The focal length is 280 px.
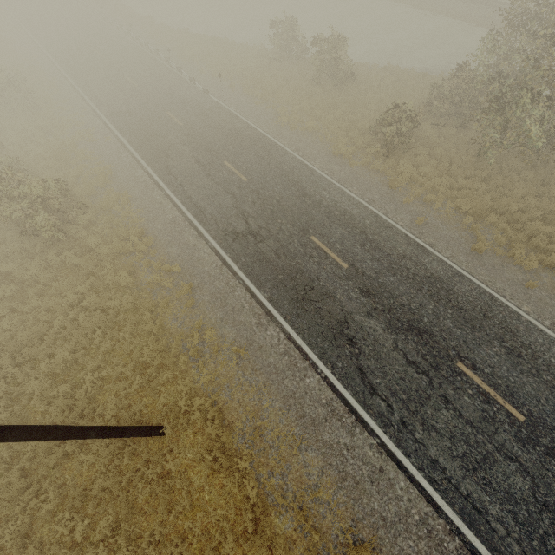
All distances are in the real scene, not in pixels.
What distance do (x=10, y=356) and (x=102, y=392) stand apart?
4070 mm

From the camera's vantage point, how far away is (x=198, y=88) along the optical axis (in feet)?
69.6

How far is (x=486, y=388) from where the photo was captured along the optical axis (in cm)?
902

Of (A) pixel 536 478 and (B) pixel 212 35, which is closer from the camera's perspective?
(A) pixel 536 478

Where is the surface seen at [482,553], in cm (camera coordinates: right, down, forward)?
(521, 701, 705)

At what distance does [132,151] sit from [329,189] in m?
12.3

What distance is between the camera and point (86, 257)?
1227cm

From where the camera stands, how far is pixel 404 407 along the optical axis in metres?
8.84

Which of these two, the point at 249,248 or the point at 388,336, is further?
the point at 249,248

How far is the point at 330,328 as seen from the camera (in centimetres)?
1036

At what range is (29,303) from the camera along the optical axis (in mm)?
11383

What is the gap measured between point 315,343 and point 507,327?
7.10 meters

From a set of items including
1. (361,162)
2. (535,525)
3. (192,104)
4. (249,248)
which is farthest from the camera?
(192,104)

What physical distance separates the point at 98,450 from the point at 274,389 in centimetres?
583

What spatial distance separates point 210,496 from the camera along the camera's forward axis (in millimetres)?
8102

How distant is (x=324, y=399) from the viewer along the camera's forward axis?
30.3 feet

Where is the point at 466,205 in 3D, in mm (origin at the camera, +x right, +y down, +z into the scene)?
(9372, -3598, 13789)

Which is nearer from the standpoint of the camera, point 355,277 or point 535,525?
point 535,525

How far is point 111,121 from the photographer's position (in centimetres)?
1894

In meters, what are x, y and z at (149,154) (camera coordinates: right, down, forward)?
(-7.70, -7.39, 16.70)

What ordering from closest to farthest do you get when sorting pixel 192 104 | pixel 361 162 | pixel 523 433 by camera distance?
1. pixel 523 433
2. pixel 361 162
3. pixel 192 104
